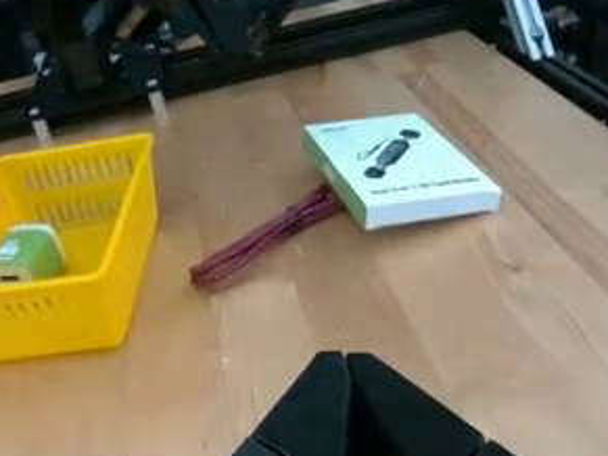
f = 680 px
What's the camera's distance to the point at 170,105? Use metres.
0.614 meters.

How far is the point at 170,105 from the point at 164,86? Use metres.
0.020 meters.

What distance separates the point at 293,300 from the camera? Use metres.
0.356 meters.

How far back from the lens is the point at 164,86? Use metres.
0.620 meters.

